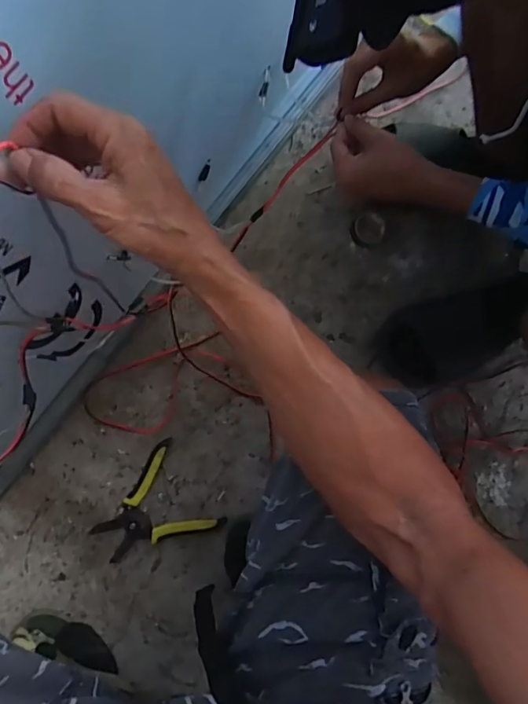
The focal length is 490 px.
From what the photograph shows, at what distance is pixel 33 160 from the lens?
0.292 meters

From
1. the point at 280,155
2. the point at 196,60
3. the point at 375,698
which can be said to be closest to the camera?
the point at 375,698

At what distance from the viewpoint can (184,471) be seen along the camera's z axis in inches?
26.75

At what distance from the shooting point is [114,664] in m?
0.639

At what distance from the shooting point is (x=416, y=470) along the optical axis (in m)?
0.331

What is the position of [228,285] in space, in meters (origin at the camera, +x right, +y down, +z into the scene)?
(-0.023, -0.043, 0.319)

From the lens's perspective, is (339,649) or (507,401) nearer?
(339,649)

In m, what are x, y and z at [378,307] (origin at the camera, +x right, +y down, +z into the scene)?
(0.170, -0.066, 0.735)

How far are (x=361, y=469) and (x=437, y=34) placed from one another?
49.4cm

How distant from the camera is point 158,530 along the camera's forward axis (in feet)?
2.181

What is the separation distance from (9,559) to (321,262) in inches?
22.94

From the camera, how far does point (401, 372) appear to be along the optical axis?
28.36 inches

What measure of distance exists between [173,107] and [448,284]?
462 mm

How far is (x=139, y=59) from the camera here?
419 millimetres

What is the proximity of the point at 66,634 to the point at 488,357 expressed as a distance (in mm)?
697

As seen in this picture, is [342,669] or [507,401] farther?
[507,401]

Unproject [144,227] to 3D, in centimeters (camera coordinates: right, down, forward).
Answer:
(-7.3, -7.6, 30.1)

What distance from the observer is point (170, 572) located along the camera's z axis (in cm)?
67.2

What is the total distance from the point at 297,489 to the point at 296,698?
0.571 ft

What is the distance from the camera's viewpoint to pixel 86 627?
2.108 feet

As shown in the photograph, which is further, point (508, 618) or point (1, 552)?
point (1, 552)

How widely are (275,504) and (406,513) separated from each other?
0.481 feet

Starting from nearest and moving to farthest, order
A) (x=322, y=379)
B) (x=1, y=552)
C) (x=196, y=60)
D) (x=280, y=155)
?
(x=322, y=379), (x=196, y=60), (x=1, y=552), (x=280, y=155)
